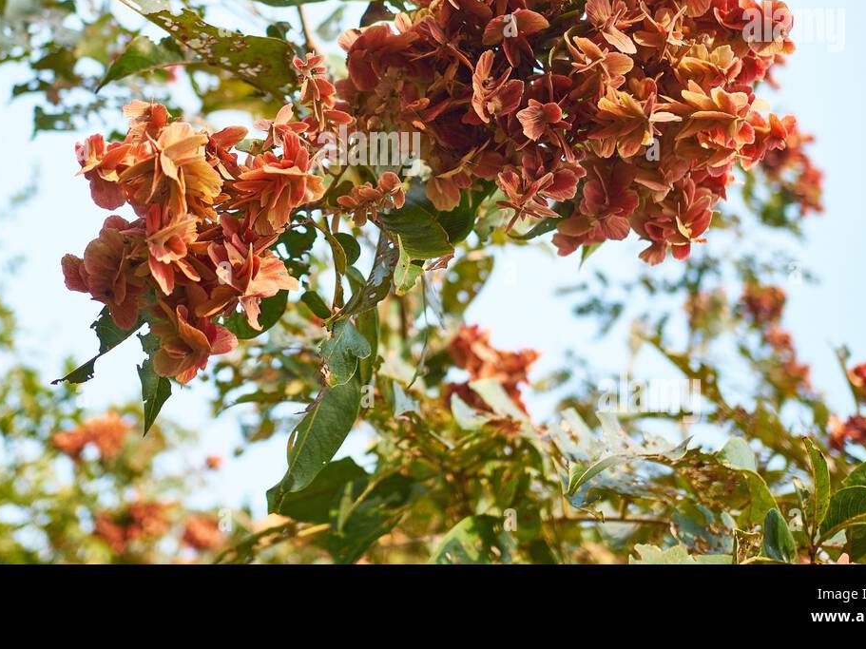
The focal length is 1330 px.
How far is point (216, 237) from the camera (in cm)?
45.5
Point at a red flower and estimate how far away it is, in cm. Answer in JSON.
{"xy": [186, 343], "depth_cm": 44.7}
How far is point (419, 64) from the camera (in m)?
0.52
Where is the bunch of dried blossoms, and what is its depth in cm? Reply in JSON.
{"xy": [583, 68], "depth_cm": 49.0}
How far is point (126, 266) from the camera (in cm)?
44.3
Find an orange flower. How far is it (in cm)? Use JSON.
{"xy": [112, 270], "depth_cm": 44.5}
